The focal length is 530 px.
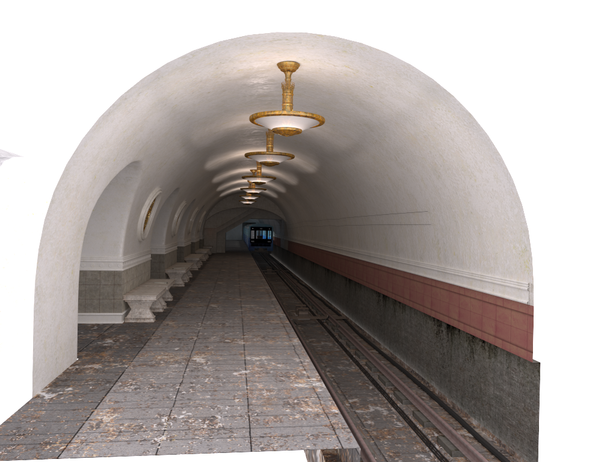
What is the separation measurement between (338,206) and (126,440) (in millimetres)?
12662

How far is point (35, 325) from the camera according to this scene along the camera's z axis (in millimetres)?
5626

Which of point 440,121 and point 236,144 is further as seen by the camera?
point 236,144

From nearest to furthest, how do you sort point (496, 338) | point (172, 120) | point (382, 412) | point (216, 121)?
1. point (496, 338)
2. point (172, 120)
3. point (382, 412)
4. point (216, 121)

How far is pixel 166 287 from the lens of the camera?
38.4 ft

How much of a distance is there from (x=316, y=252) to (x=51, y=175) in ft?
53.7

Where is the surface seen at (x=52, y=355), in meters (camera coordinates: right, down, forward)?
(-2.96, 1.44, 6.17)

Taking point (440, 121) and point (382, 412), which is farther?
point (382, 412)

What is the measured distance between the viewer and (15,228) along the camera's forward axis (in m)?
7.13

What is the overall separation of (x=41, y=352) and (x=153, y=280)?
6.94m

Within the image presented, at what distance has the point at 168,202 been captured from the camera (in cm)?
1541

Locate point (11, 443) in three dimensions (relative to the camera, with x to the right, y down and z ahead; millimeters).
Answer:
(-2455, 1762, 4421)

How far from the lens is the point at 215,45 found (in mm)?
5887

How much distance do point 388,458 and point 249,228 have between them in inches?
1602

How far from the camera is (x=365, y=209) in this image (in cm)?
1358

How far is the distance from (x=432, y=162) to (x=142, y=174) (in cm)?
493

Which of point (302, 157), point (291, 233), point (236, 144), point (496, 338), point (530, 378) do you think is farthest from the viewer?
point (291, 233)

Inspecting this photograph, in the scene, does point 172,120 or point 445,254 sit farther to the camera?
point 445,254

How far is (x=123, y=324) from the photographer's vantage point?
976cm

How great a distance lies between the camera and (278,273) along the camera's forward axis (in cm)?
3334

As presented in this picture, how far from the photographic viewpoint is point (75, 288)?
702 cm

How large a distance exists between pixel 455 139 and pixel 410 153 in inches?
67.6

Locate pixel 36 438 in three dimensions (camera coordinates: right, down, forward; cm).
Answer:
(-230, 176, 453)
